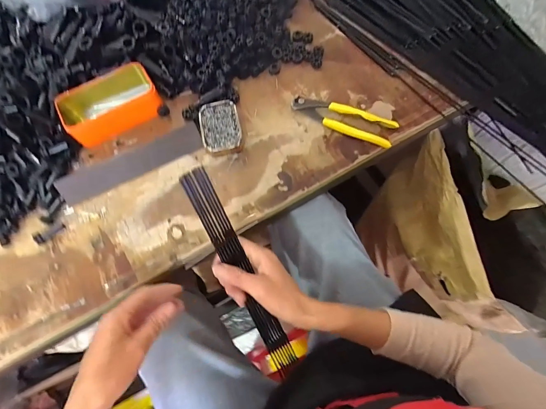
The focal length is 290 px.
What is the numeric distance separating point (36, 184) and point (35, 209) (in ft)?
0.12

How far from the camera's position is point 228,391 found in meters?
0.42

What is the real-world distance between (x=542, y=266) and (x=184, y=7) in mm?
788

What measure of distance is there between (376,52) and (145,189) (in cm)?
44.7

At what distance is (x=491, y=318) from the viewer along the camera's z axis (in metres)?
0.51

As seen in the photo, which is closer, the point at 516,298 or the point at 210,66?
the point at 210,66

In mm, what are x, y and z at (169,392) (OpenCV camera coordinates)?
(-141, 256, 396)

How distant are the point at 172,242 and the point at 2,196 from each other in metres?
0.25

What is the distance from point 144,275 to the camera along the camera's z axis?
1.285 feet

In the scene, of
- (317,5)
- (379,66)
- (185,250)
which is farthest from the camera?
(317,5)

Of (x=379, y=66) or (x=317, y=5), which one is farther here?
(x=317, y=5)

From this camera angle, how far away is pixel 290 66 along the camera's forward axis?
50.2cm

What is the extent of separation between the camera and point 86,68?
47.6cm

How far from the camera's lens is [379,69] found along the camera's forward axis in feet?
1.61

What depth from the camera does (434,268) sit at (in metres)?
0.53

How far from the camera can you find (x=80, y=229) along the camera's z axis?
1.372 ft

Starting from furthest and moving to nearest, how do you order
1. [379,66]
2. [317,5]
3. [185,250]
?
[317,5] > [379,66] > [185,250]

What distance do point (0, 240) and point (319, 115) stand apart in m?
0.50

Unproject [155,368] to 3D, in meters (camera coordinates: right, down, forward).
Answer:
(-0.161, 0.224, 0.398)

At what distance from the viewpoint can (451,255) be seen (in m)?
0.49

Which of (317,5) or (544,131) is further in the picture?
(317,5)

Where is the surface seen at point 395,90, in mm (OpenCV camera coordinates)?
(196, -182, 465)

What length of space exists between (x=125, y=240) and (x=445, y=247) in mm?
517
